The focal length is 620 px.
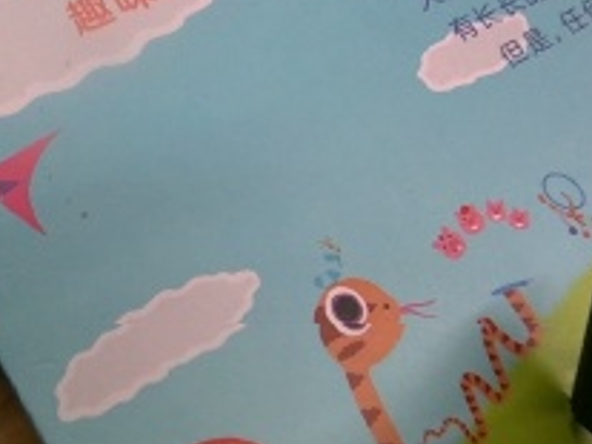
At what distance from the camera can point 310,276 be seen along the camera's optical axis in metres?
0.087

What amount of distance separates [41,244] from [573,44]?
9.4 centimetres

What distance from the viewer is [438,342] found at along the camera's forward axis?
0.089 meters

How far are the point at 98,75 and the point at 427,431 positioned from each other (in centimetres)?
6.7

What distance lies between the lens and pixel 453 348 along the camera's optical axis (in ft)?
0.294

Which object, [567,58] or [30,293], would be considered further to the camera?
[567,58]

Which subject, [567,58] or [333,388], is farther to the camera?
[567,58]

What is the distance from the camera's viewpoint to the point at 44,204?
0.079 metres

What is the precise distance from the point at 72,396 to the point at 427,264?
5.2cm

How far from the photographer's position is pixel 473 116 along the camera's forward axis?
103mm

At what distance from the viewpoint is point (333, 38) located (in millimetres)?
100

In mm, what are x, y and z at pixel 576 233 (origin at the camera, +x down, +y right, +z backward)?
(2, 42, -102)

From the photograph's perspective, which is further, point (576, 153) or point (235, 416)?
point (576, 153)

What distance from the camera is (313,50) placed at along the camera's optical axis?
3.87 inches

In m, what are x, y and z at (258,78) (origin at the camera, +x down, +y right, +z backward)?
(-0.021, -0.006, -0.094)

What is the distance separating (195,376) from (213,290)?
1.2 cm

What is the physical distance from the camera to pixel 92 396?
7.3 cm

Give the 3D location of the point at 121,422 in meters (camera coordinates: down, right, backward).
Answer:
(0.025, -0.021, -0.073)

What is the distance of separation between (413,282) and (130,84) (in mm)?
49

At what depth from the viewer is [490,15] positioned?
111mm
